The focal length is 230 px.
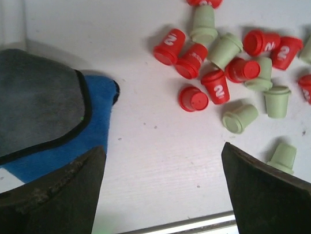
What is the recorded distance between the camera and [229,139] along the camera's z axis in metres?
0.353

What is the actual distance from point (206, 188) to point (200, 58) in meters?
0.197

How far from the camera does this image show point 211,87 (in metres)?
0.311

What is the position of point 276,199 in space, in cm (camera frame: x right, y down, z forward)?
(4.5, 3.1, 8.5)

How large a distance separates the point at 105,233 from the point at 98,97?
20.6cm

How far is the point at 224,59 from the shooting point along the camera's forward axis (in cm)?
31.1

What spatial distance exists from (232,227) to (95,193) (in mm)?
316

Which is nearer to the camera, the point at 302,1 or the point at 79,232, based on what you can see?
the point at 79,232

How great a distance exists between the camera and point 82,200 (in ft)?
0.354

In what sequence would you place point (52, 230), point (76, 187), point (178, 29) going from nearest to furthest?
point (52, 230), point (76, 187), point (178, 29)

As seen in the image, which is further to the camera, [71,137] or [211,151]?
[211,151]

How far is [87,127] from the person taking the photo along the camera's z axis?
28.8 cm

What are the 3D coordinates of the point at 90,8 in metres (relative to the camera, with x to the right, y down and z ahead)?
(-0.087, -0.146, 0.298)

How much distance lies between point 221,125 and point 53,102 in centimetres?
23.9

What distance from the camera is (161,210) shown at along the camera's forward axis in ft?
1.138

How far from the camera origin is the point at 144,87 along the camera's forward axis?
1.056 ft

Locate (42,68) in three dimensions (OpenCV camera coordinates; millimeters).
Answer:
(-134, -58, 263)

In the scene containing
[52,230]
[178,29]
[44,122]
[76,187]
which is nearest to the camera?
[52,230]

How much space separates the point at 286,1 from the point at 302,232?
1.232 ft

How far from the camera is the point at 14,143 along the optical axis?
262 millimetres

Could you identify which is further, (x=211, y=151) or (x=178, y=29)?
(x=211, y=151)

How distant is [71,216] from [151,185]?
0.253m

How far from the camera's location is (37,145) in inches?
10.41
